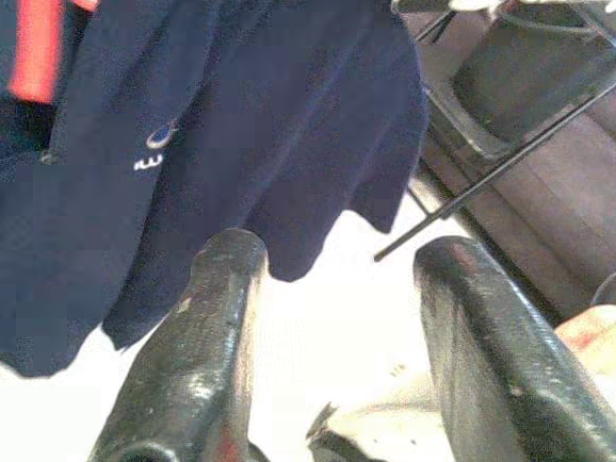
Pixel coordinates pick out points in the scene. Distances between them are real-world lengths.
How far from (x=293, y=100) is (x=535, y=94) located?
0.774m

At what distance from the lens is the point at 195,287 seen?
0.242ft

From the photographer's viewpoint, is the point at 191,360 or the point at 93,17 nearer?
the point at 191,360

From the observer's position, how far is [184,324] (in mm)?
64

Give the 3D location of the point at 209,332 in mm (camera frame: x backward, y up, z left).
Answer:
(-62, -15, 14)

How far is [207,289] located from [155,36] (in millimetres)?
149

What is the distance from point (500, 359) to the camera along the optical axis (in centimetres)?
6.0

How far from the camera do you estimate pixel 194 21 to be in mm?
185

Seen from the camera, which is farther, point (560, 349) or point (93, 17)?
point (93, 17)

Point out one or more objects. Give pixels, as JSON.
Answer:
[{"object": "navy cloth", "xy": [232, 127]}]

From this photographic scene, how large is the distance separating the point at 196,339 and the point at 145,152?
179 mm

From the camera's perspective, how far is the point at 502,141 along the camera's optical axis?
91.4 centimetres

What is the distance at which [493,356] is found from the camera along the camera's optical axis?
0.201 feet

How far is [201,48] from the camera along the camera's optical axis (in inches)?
7.58

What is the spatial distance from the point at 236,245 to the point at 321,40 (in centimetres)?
16.0

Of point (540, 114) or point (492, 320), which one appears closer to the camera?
point (492, 320)

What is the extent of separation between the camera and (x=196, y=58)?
19.4 cm

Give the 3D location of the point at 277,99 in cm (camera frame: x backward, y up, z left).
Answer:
(-23.6, 7.2, 1.7)
